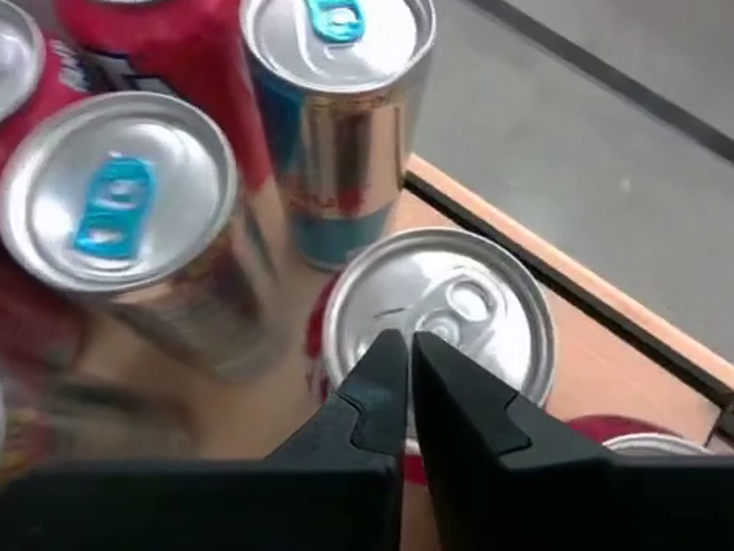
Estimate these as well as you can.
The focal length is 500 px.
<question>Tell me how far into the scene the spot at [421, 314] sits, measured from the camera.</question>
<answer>0.118 meters.</answer>
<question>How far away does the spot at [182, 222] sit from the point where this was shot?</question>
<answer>I'd say 0.115 meters.</answer>
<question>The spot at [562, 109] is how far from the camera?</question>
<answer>It's 1.417 meters away.</answer>
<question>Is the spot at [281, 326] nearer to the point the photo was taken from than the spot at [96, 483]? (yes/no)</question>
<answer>No.</answer>
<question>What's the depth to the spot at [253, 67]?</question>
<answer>Looks like 0.133 meters.</answer>
